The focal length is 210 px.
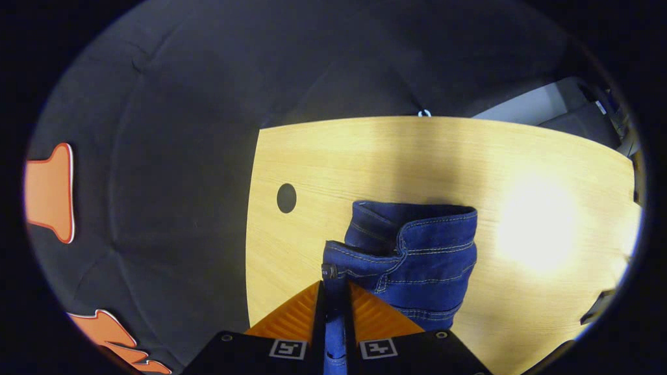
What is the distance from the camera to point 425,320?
0.157 meters

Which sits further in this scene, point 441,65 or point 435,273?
point 441,65

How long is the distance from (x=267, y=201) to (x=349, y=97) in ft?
1.236

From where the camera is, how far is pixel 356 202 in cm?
26.5

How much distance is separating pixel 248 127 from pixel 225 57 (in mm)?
204

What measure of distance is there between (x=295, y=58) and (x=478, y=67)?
2.015ft

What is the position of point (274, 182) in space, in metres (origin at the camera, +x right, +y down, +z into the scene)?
(-0.115, -0.012, 0.395)

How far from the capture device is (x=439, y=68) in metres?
0.506

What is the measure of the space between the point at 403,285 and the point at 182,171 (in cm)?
43.4

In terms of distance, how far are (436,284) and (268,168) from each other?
14.72 inches

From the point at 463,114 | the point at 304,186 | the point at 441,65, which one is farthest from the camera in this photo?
the point at 463,114

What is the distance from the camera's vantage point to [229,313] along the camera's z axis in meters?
0.422

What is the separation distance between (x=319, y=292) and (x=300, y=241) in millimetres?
219

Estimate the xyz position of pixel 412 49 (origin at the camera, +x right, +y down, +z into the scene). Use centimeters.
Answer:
(22.3, -44.2, 43.0)

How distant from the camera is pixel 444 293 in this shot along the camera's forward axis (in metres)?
0.160

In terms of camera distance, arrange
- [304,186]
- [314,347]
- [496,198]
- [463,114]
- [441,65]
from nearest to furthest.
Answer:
[314,347], [496,198], [304,186], [441,65], [463,114]

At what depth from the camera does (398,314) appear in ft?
0.296

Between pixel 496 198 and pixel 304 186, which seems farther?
pixel 304 186

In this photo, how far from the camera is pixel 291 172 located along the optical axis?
1.189 feet

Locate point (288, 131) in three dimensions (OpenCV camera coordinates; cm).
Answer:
(-8.4, -12.1, 37.7)

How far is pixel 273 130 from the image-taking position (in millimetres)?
413

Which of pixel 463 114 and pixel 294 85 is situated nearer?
pixel 294 85

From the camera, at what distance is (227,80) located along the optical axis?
340mm
